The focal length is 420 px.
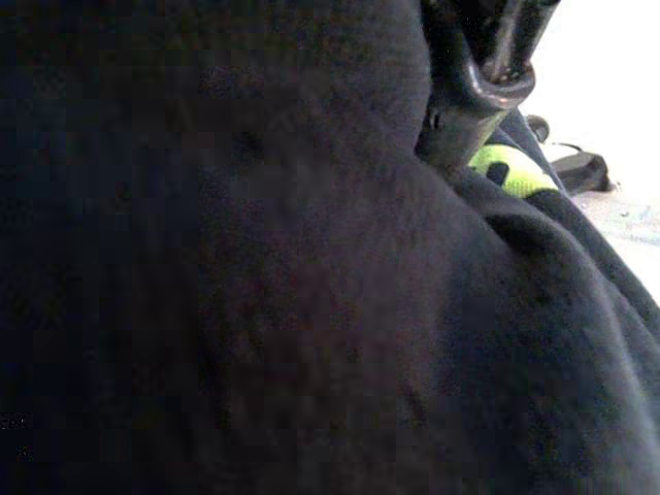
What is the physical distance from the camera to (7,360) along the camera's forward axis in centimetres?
5.0

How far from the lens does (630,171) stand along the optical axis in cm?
86.0

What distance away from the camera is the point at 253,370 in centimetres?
5.5

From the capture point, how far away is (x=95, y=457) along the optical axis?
4.8 cm

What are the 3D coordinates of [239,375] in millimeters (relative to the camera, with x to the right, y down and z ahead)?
(-12, 17, 54)

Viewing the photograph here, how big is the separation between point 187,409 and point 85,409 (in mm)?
12

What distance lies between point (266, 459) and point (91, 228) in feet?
0.12

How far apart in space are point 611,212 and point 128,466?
0.97 meters

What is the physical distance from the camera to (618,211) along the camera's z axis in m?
0.83

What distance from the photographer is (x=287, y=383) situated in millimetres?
56

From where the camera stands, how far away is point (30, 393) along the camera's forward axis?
0.05 m

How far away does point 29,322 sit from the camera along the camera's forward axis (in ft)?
0.17

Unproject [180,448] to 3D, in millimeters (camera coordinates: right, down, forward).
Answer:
(-18, 25, 50)

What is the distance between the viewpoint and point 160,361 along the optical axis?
2.01 inches

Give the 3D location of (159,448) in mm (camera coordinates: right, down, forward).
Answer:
(-20, 24, 49)
